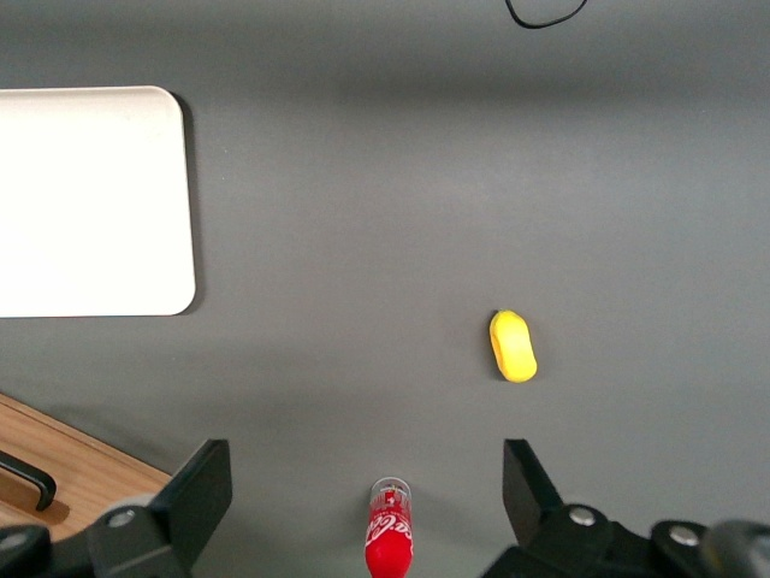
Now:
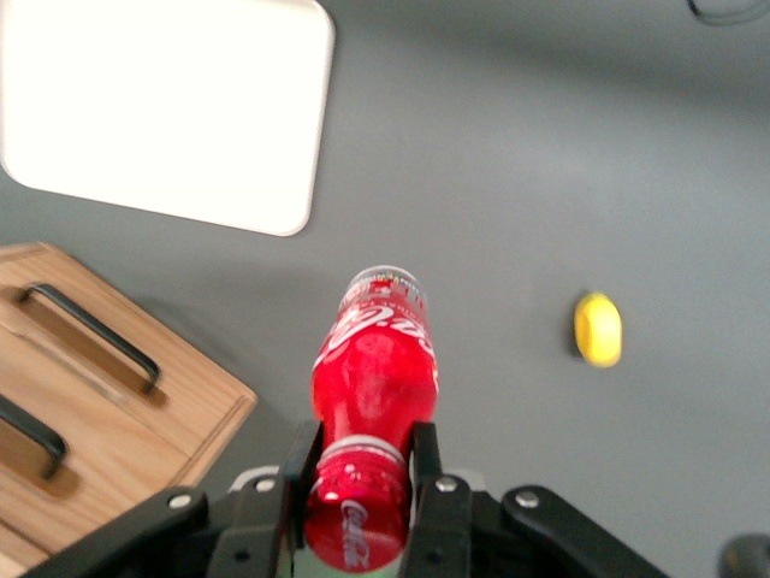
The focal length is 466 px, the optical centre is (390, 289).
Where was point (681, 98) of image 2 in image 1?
[531, 100]
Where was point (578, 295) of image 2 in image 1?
[483, 312]
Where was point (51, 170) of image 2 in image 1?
out of view
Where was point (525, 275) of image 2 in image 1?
[427, 304]
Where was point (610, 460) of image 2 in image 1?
[572, 480]
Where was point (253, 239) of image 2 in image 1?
[149, 325]
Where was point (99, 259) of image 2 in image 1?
[2, 377]
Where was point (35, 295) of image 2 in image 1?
out of view
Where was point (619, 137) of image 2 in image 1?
[482, 150]
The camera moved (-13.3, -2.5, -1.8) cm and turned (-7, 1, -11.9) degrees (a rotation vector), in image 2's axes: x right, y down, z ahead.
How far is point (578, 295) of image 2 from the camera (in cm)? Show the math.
In image 1: (483, 312)
Lens distortion: small
Without the rotation = (483, 312) rotated by (7, -1, 11.9) degrees = (474, 273)
Shift in x = 474 - 578 = -104 px
Pixels from centre = 474 - 390 = 84 px
Depth = (focal length * move right - pixels from centre * move ahead) / shift = (466 * (-13.3) - 84 * (-1.8)) / (-104) = (-6197.8 - (-151.2)) / (-104) = -6046.6 / (-104) = 58.1 cm
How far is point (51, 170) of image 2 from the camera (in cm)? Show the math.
In image 1: out of view, so can't triangulate
Estimated depth ≈ 57.1 cm
